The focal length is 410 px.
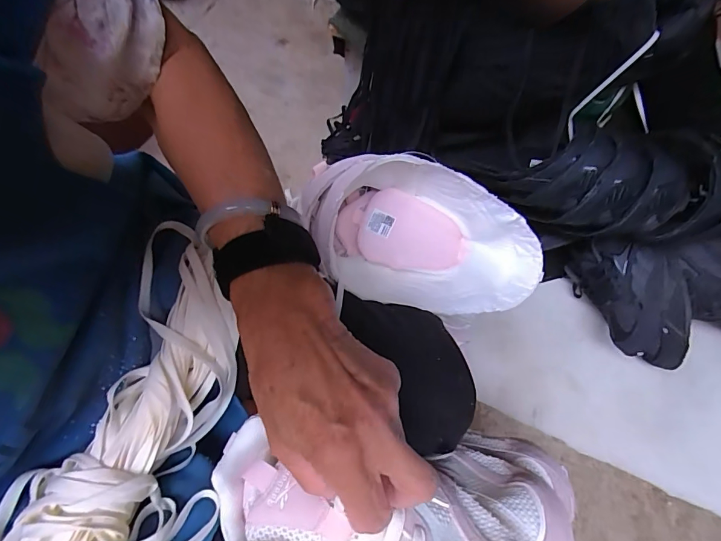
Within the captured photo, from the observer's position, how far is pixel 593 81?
552mm

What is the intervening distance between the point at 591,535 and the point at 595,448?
0.125m

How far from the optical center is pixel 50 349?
0.263m

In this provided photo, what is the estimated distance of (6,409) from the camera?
23.3 centimetres

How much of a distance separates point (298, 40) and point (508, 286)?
95.5cm

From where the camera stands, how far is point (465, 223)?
0.414m

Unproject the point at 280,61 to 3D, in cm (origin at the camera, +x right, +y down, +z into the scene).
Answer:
(-19.9, -52.0, 101.5)

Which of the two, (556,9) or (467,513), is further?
(556,9)

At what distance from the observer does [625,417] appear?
0.687 metres

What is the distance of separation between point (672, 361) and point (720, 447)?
174mm

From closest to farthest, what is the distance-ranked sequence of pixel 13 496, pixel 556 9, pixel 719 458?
1. pixel 13 496
2. pixel 556 9
3. pixel 719 458

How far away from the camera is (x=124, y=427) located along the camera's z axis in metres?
0.290

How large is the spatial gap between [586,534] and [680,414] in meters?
0.261

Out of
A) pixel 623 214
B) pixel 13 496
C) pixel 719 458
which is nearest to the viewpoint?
pixel 13 496

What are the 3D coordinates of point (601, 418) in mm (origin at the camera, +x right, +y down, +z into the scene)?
(409, 251, 692)

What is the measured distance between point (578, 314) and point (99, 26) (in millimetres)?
788

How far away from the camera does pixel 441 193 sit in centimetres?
41.1

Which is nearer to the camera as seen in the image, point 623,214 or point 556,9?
point 556,9

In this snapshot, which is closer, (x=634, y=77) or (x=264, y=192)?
(x=264, y=192)

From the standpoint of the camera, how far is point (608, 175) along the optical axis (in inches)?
21.77

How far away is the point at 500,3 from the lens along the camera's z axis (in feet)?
1.477

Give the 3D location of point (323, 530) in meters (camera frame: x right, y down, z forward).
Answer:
(-0.021, 0.150, 0.235)

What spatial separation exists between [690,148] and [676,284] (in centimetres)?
20.2
